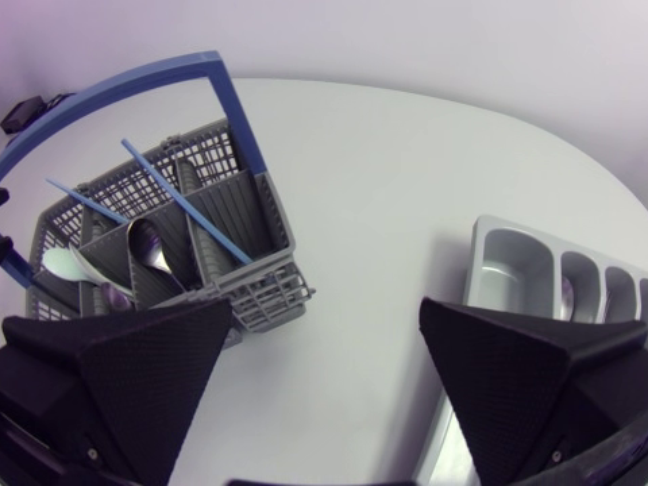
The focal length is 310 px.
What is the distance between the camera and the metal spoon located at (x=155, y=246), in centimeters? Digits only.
19.6
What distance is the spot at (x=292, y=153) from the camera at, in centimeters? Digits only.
38.1
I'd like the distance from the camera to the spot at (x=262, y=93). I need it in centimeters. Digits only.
46.3
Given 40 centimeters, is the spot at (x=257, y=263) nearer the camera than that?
yes
